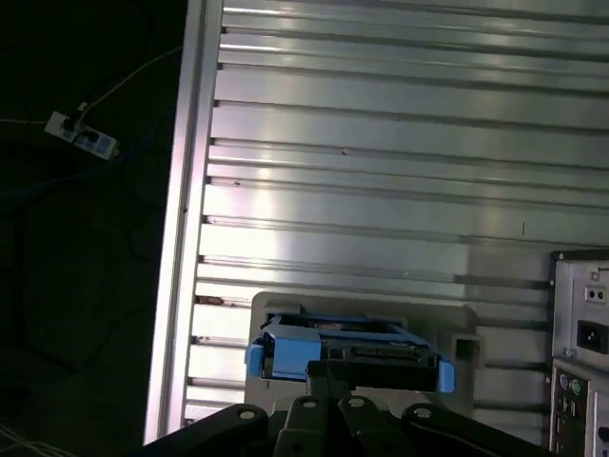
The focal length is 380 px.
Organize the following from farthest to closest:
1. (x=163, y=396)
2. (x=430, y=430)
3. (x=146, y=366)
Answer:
1. (x=146, y=366)
2. (x=163, y=396)
3. (x=430, y=430)

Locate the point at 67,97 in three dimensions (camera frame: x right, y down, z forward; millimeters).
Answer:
(-773, -447, 1222)

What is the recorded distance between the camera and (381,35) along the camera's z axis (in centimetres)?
38.7

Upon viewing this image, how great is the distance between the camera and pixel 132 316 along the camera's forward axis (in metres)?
1.166

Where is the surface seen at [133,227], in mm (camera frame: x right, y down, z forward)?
(-534, -22, 1186)

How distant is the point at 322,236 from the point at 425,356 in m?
0.180

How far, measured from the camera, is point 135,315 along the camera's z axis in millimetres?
1166

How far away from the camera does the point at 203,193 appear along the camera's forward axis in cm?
38.0

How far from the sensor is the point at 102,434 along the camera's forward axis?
1.147 m

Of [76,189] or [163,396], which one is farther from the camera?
[76,189]

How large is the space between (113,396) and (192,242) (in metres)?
1.037

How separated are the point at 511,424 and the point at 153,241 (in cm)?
107.1

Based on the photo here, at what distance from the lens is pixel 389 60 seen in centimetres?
38.5

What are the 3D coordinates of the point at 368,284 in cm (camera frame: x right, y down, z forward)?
(6.4, 4.9, 37.0)

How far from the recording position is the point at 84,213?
119.1 cm

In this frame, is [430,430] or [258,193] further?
[258,193]

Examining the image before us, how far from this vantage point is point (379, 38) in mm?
387

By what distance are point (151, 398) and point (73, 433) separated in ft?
3.515

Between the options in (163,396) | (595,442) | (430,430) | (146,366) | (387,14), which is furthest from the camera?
(146,366)

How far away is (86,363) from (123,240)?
39.7 centimetres

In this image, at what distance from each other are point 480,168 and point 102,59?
4.271ft

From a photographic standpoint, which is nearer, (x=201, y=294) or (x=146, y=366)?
(x=201, y=294)

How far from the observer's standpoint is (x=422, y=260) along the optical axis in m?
0.371
